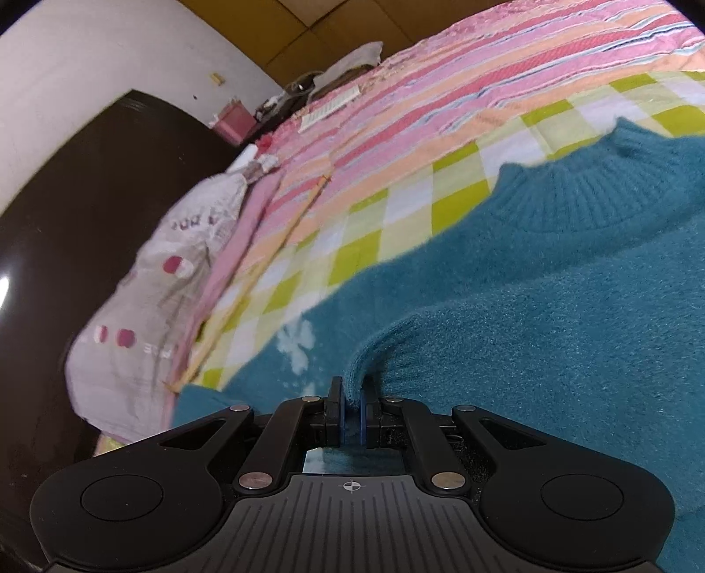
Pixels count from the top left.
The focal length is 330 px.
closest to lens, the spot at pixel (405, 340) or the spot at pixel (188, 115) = The spot at pixel (405, 340).
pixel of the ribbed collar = (586, 190)
